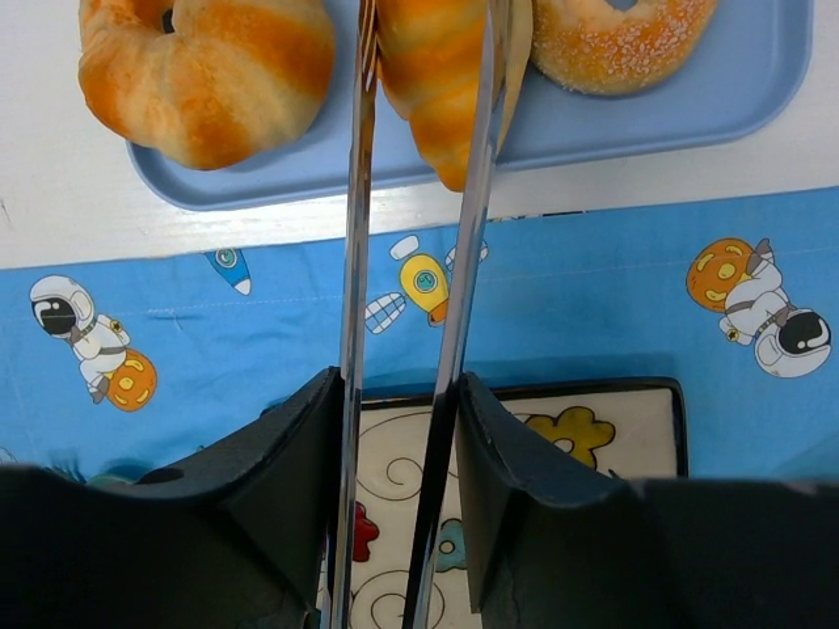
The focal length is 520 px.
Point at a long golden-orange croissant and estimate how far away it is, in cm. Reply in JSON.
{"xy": [433, 79], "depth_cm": 18.7}
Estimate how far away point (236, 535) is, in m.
0.063
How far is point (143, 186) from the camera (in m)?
0.258
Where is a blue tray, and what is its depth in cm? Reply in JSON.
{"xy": [736, 92], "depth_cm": 22.8}
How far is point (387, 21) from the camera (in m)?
0.180
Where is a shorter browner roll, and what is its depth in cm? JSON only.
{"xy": [210, 66], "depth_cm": 19.4}
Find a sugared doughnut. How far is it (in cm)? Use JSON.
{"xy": [616, 39], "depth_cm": 19.8}
